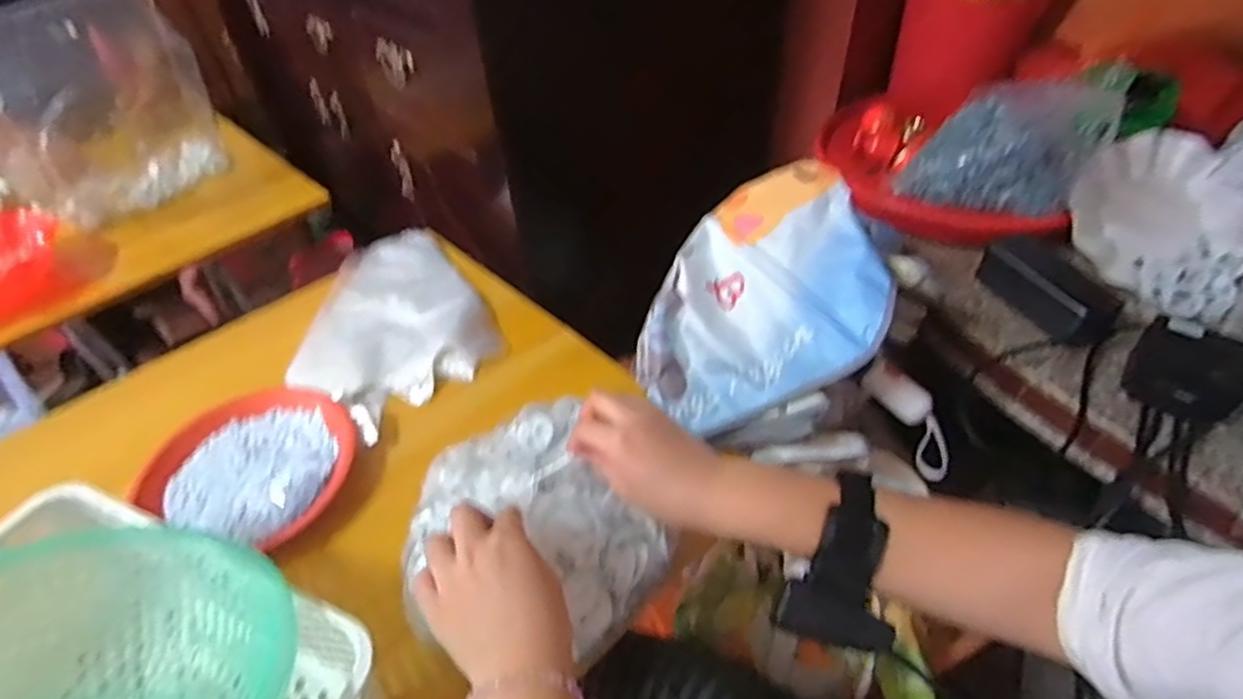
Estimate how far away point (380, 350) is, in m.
0.72
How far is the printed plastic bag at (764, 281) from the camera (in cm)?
58.1
